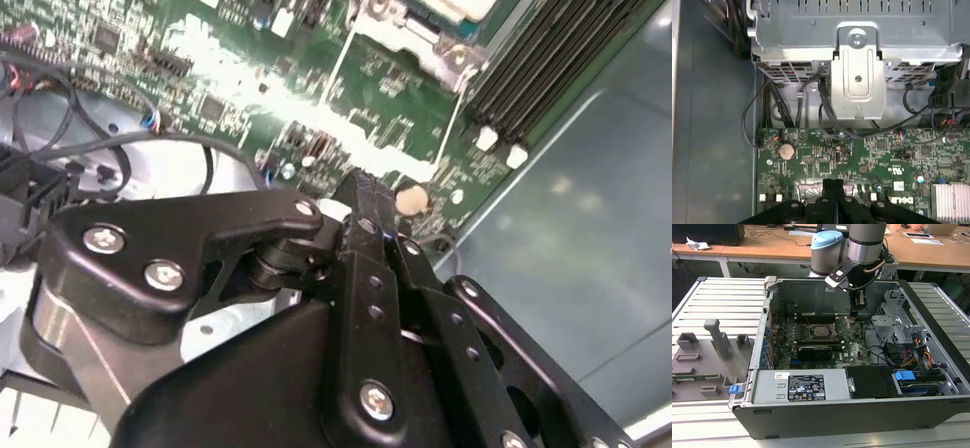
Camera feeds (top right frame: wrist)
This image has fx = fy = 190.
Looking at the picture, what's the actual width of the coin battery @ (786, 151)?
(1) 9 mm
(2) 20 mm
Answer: (2) 20 mm
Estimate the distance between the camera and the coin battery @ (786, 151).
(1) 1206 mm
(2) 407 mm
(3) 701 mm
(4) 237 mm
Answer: (4) 237 mm
